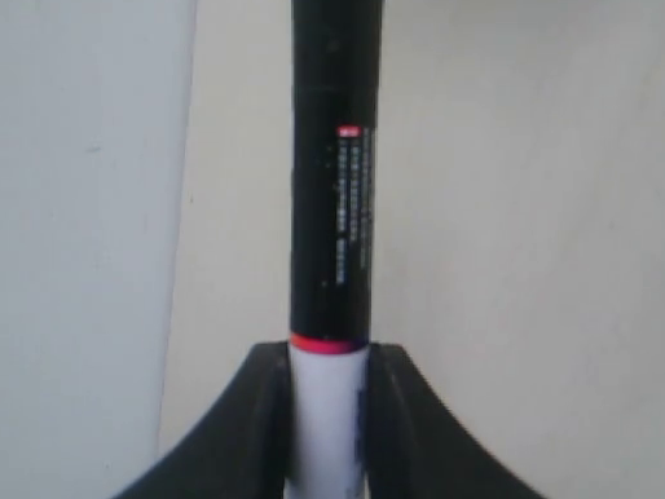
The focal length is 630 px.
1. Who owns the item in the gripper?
The photo can't tell me that.
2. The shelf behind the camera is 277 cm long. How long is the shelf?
277 cm
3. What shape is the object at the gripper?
A long, thin cylinder
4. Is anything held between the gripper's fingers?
Yes, the gripper's fingers are around a black and white object with a red band.
5. The marker at pixel (x=333, y=198) or the spot at pixel (x=52, y=420): which one is nearer the camera?
the marker at pixel (x=333, y=198)
6. Which one is more distant from the lens: the spot at pixel (x=78, y=397) or the spot at pixel (x=413, y=35)?
the spot at pixel (x=78, y=397)
